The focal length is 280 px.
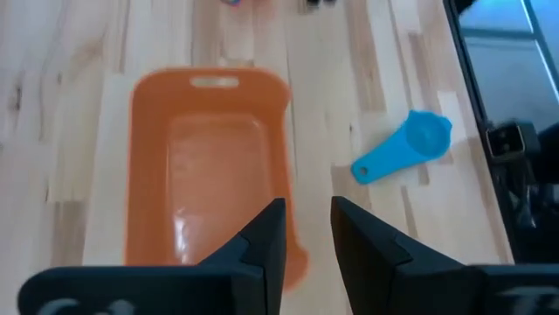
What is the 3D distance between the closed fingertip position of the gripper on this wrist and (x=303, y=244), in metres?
0.214

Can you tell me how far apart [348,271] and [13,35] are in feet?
1.440

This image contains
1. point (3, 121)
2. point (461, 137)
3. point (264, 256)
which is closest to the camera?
point (264, 256)

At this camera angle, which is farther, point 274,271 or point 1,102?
point 1,102

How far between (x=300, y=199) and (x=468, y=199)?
0.757ft

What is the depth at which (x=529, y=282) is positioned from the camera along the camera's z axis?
0.035m

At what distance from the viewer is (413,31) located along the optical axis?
17.73 inches

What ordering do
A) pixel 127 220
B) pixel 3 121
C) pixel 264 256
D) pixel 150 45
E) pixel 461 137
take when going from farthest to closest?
pixel 461 137, pixel 150 45, pixel 3 121, pixel 127 220, pixel 264 256

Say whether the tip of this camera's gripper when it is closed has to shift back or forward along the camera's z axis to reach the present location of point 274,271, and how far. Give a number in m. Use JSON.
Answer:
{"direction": "back", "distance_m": 0.039}

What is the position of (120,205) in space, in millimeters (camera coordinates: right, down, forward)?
(-165, 46, 288)

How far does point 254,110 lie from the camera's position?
0.332 m

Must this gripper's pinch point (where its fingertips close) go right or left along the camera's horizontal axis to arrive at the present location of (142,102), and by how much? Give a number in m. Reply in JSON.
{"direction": "left", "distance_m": 0.135}

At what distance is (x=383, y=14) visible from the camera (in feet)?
1.473

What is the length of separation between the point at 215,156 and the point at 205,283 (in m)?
0.293

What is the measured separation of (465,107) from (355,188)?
0.231 m

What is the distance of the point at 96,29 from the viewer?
344mm

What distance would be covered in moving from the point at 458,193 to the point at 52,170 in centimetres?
47.6

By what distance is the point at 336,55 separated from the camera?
0.404 meters

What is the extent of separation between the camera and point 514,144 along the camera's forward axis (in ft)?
1.184

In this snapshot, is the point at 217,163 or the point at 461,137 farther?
the point at 461,137

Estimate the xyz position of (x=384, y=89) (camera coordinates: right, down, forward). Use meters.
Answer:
(0.146, -0.100, 0.401)

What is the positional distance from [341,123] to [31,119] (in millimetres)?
352

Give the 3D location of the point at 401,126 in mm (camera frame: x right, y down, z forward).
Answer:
(150, -42, 354)

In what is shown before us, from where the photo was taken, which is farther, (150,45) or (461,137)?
(461,137)

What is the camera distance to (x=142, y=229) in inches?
9.13

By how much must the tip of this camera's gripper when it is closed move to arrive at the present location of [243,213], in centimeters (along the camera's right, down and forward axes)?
(-5.2, 3.8, 19.6)

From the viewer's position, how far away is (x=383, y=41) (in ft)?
1.411
